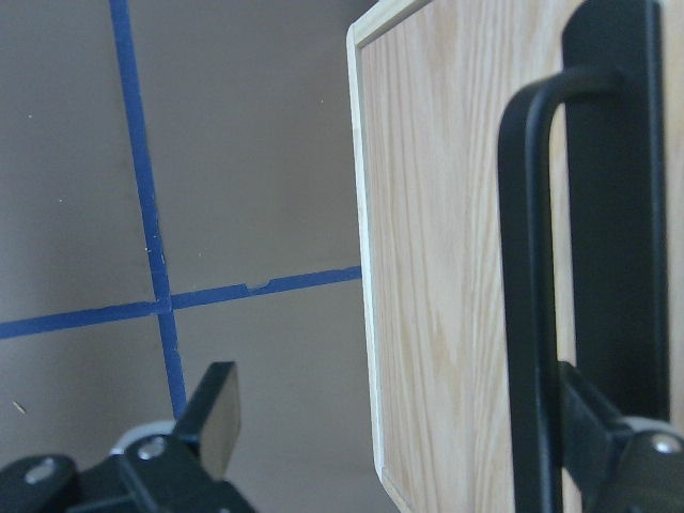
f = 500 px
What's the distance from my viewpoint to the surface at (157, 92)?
30.4 centimeters.

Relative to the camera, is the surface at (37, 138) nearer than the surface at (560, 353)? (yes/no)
No.

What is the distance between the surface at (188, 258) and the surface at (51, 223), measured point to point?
8.0 centimeters.

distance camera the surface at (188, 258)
32.5 centimeters.

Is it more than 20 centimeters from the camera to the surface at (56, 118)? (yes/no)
Yes.

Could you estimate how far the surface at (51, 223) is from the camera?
29.6 centimeters.

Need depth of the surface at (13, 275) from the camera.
29.4 centimeters.

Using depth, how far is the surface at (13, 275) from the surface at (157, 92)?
13.8 centimeters.

